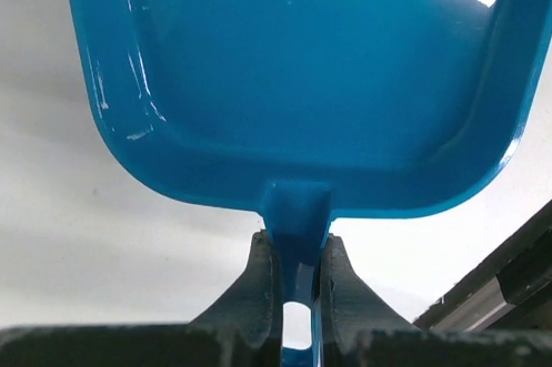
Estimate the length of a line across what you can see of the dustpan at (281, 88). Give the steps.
Actual span ≈ 11.9 cm
Edges: (87, 88), (535, 88)
Apparent span = 535 - 87 = 448 px
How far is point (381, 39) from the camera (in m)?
0.130
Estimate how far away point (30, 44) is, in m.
0.160
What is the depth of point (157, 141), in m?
0.134
